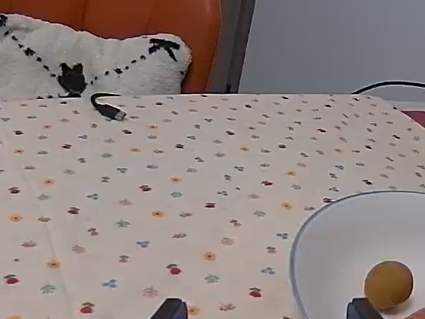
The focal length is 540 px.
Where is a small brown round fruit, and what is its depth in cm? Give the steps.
Location: (389, 284)
Edges: (375, 265), (402, 304)
Size in pixels = √((402 - 375)² + (304 - 265)²) = 47 px
Actual size ≈ 2.5 cm
Depth = focal length · actual size / size in pixels = 540 · 2.5 / 47 = 28.7 cm
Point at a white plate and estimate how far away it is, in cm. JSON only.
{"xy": [391, 217], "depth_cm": 32.7}
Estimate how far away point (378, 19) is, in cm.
130.6
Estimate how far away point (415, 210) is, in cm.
33.4
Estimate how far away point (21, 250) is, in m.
0.274
